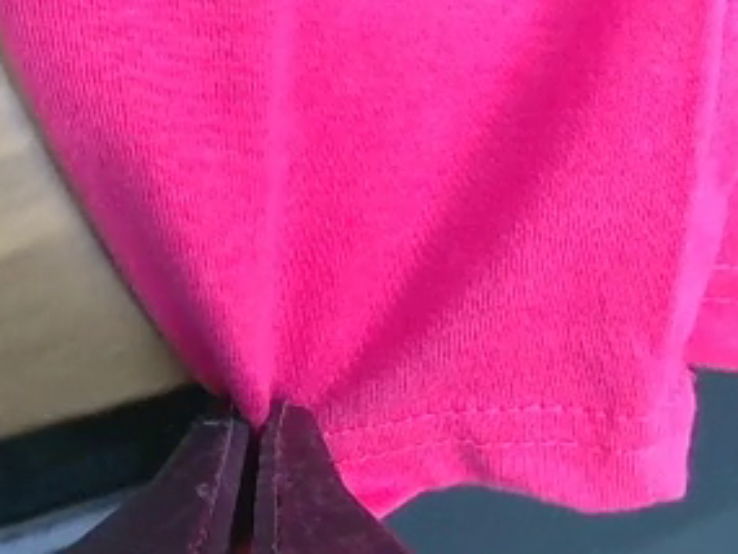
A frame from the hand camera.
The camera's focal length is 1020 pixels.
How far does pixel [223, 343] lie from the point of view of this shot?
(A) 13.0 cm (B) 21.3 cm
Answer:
(A) 13.0 cm
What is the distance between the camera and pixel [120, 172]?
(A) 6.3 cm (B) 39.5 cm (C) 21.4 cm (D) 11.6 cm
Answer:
(D) 11.6 cm
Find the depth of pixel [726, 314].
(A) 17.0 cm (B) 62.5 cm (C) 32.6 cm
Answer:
(A) 17.0 cm
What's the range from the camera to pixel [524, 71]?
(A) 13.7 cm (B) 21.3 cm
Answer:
(A) 13.7 cm
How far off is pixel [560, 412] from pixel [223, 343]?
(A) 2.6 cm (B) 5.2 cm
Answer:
(B) 5.2 cm
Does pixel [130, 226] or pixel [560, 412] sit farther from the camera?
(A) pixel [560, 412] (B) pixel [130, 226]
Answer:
(A) pixel [560, 412]
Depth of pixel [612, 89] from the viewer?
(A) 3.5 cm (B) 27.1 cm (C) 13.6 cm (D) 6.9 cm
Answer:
(C) 13.6 cm
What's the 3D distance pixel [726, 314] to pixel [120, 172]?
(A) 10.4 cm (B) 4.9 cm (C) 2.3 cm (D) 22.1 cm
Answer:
(A) 10.4 cm
